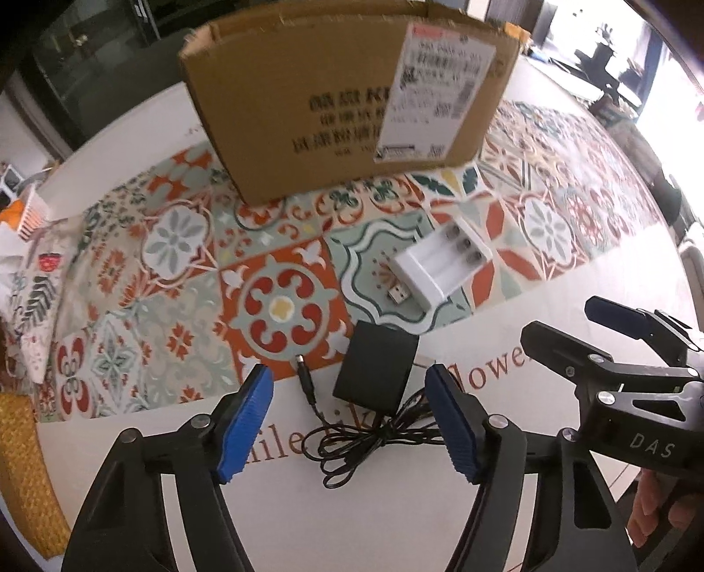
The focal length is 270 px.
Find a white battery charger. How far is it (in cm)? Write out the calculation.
Location: (445, 263)
Opposite edges: (416, 243), (455, 291)
Size in the image = √((455 - 416)² + (291 - 243)²) = 62 px
True size ≈ 4.7 cm
Depth = focal length × true size / size in the image = 270 × 4.7 / 62 = 20.5 cm
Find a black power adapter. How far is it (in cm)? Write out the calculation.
Location: (375, 368)
Opposite edges: (363, 407), (390, 327)
Size in the image = √((390 - 363)² + (407 - 327)²) = 84 px
True size ≈ 5.2 cm
Depth = focal length × true size / size in the image = 270 × 5.2 / 84 = 16.7 cm
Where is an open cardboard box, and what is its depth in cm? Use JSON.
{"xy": [347, 102], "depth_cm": 14.6}
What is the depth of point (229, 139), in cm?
14.7
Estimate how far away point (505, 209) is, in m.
0.229
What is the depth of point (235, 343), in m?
0.190
